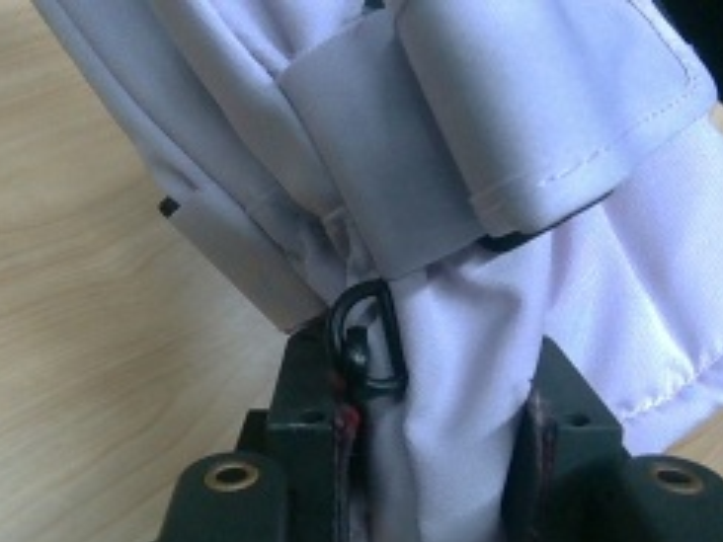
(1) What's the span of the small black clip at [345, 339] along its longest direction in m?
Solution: 0.015
